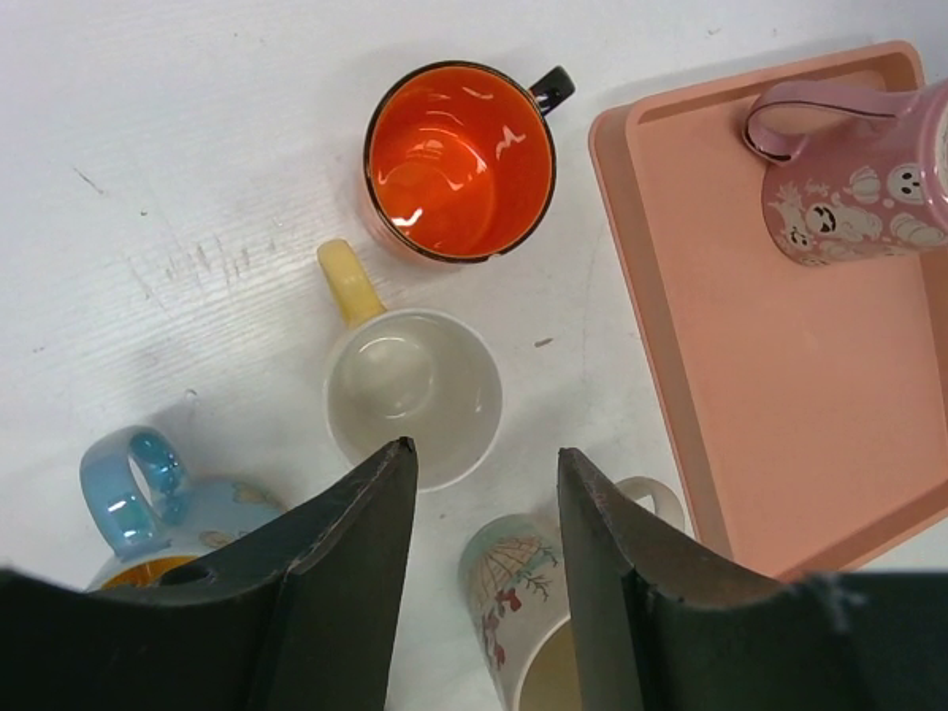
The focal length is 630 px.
Increasing the gripper's distance from the pink mug requires a lateral move to the left.
Left/right direction to push the pink mug to the black handle: left.
